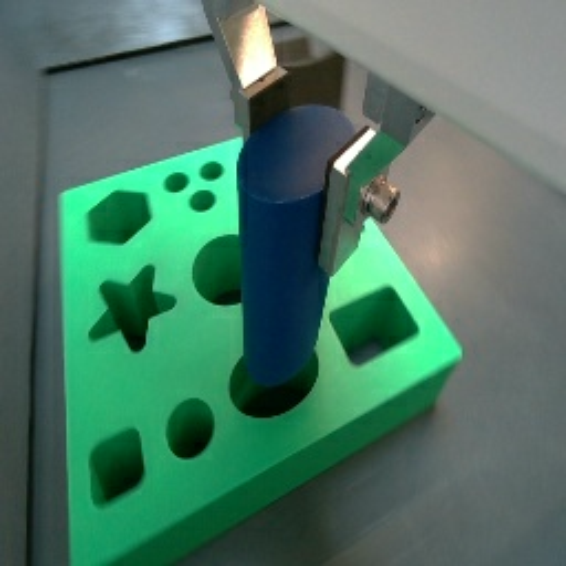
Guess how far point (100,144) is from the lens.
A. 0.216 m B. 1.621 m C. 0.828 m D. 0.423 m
D
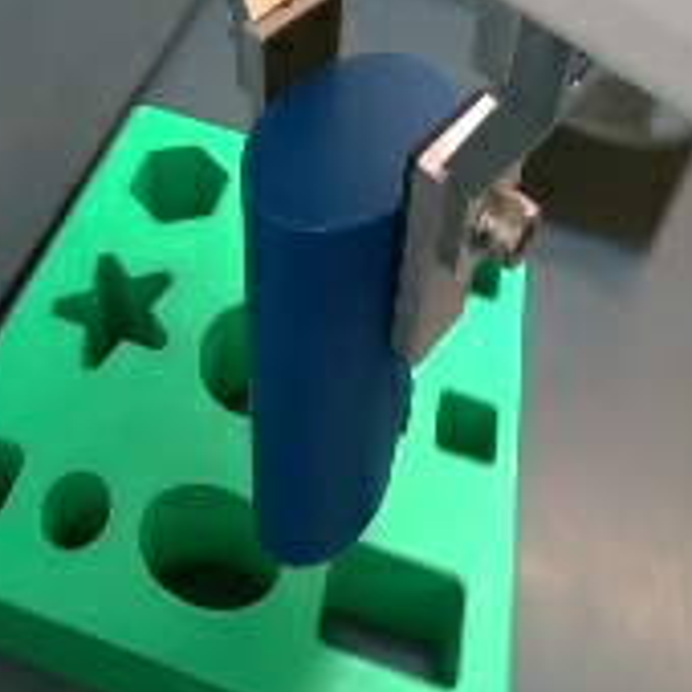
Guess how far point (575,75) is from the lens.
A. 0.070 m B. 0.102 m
B
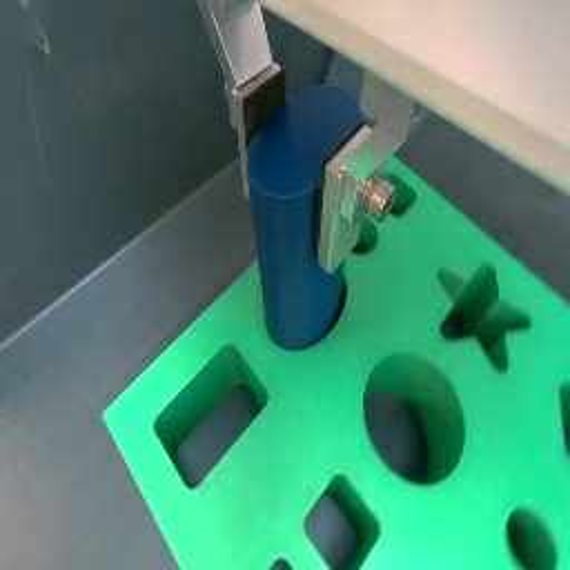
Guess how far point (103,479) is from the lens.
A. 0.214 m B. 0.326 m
A
